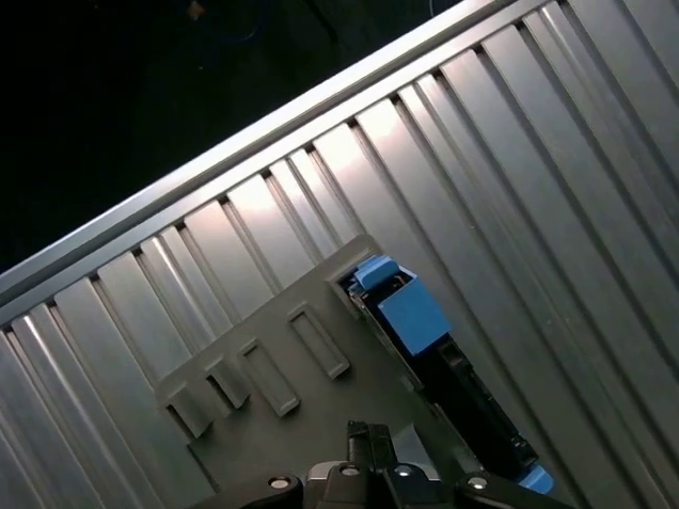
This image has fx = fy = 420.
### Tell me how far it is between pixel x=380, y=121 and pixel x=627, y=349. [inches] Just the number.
10.5

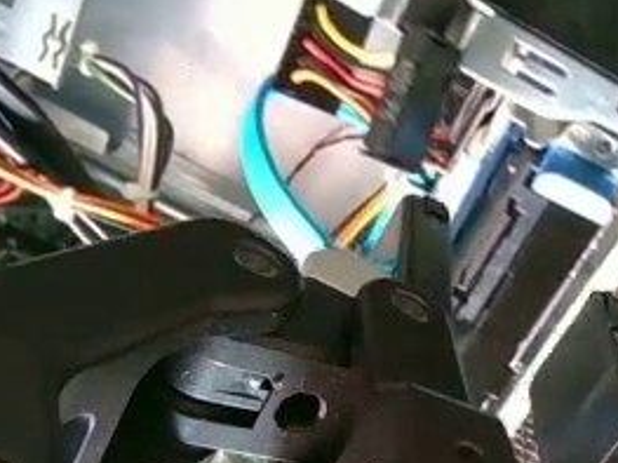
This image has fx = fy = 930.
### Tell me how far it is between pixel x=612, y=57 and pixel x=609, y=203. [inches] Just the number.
1.3

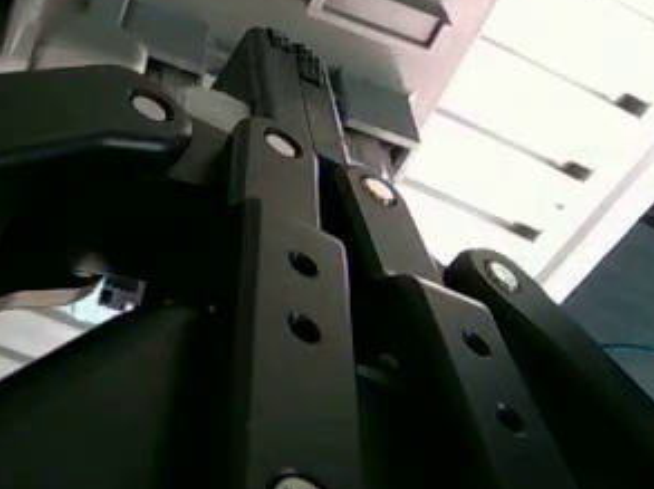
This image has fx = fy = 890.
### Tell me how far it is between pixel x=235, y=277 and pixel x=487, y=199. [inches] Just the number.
14.1

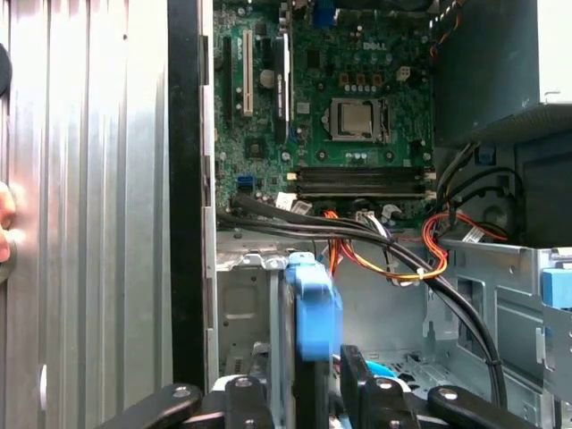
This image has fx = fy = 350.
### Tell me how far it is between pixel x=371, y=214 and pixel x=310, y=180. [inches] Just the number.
2.8

